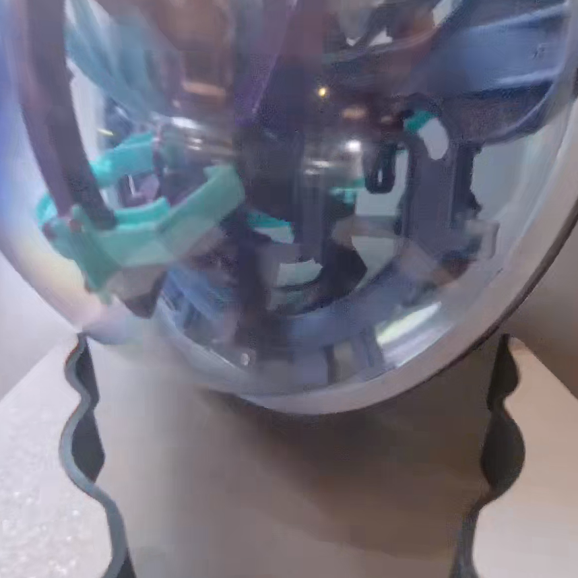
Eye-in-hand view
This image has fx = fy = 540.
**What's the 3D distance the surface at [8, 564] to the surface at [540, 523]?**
Around 7.4 centimeters.

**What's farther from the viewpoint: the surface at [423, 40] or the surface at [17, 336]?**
The surface at [17, 336] is farther.

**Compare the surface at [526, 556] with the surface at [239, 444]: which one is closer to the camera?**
Looks like the surface at [526, 556].

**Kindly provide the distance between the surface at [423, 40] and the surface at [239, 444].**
My estimate is 12.9 centimeters.

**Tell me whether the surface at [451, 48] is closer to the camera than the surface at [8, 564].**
No.

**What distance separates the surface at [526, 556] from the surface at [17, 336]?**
Around 18.7 centimeters.

